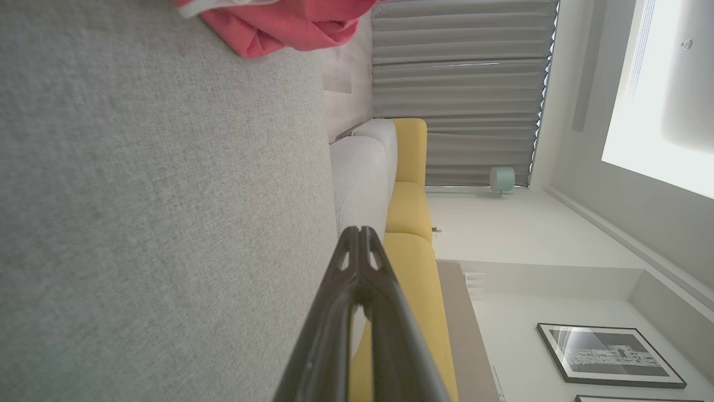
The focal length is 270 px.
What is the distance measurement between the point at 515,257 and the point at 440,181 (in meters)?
1.908

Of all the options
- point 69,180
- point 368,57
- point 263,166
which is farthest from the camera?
point 368,57

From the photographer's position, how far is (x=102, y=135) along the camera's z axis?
0.320ft

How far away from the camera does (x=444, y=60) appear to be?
3.217m

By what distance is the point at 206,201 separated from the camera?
5.81 inches

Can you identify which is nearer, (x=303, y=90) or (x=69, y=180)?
(x=69, y=180)

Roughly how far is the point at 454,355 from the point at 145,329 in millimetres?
1407

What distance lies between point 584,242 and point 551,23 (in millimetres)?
2461

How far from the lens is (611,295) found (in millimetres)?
1934

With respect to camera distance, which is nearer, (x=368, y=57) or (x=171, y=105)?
(x=171, y=105)

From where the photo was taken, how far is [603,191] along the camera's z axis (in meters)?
2.573

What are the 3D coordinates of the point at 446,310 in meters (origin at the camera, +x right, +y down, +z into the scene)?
(0.507, 0.553, 1.541)

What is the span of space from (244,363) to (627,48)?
3547 millimetres

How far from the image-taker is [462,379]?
1146 mm

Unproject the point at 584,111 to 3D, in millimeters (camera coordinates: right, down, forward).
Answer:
(2472, -1110, 2874)

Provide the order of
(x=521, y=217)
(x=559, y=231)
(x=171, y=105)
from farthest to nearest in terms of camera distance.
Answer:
(x=521, y=217) > (x=559, y=231) > (x=171, y=105)

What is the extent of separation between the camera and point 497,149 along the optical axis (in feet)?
11.485

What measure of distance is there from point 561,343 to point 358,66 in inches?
102.76

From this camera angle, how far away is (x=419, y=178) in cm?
288.4

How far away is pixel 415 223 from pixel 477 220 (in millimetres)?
1102

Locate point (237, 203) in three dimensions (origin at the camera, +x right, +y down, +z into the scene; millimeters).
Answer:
(-76, -6, 173)

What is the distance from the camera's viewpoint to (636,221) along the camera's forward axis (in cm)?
216.3

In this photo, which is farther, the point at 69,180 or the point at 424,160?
the point at 424,160
